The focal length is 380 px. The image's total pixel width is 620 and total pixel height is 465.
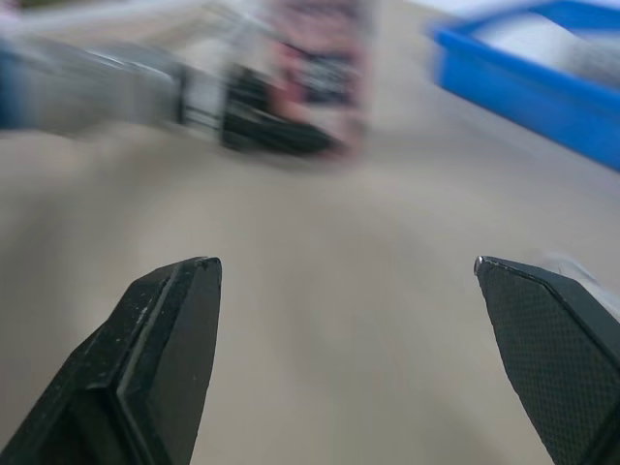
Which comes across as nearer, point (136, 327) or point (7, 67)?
point (136, 327)

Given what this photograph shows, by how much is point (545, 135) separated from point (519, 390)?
0.326 meters

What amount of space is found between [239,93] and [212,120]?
33mm

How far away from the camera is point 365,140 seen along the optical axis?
32.8cm

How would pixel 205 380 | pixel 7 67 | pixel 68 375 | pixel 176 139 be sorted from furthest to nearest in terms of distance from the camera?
pixel 176 139 → pixel 7 67 → pixel 205 380 → pixel 68 375

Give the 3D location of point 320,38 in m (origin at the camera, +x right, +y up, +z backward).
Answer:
(0.006, 0.133, -0.256)

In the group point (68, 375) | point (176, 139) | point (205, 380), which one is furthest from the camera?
point (176, 139)

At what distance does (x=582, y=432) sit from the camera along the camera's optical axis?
6.2 centimetres

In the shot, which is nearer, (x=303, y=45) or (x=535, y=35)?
(x=303, y=45)

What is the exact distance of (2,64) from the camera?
0.223 meters

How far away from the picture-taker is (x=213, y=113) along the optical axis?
1.006 ft

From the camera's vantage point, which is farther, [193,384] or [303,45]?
[303,45]

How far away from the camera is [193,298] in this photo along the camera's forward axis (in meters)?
0.074

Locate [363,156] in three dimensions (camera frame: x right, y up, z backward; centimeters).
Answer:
(4.3, 6.3, -31.2)

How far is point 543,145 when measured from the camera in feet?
1.106

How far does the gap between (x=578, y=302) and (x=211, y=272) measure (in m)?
0.075

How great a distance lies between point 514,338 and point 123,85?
287 millimetres

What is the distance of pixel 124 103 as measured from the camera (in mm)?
274

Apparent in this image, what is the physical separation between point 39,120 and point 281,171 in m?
0.166

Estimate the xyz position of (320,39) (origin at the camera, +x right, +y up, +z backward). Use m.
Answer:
(0.006, 0.132, -0.256)

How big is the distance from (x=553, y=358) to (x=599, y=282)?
0.617 ft

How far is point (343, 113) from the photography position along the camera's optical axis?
0.304m

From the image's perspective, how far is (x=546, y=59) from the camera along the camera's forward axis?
36.9 cm
